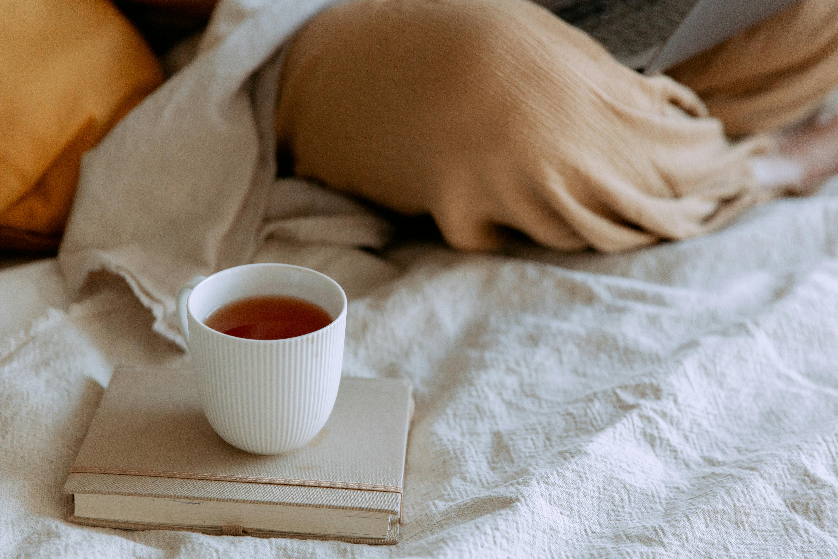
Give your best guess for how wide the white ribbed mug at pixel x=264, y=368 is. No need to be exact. About 8 cm across.
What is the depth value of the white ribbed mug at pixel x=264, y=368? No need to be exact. Roughly 52 cm.
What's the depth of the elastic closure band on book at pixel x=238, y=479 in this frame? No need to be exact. That's 55 cm.
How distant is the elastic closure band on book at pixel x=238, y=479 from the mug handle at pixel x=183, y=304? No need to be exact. I get 10 cm.
